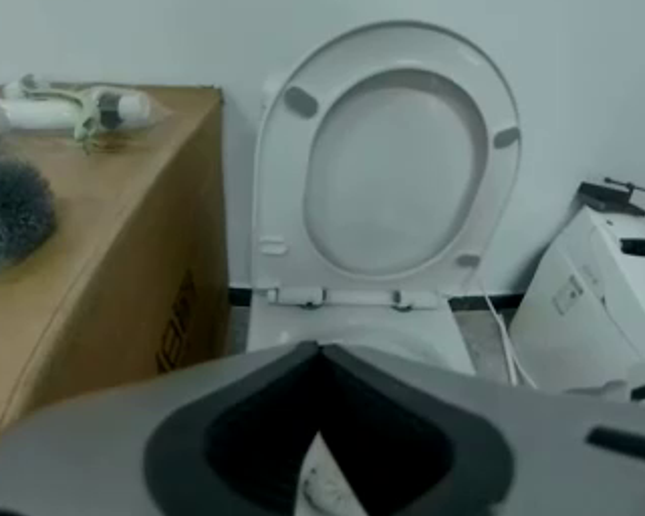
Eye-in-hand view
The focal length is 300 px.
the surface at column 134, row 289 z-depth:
268 millimetres.
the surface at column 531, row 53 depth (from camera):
448 millimetres.
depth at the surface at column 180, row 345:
435 millimetres.
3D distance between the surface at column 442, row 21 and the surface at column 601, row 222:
656 millimetres.
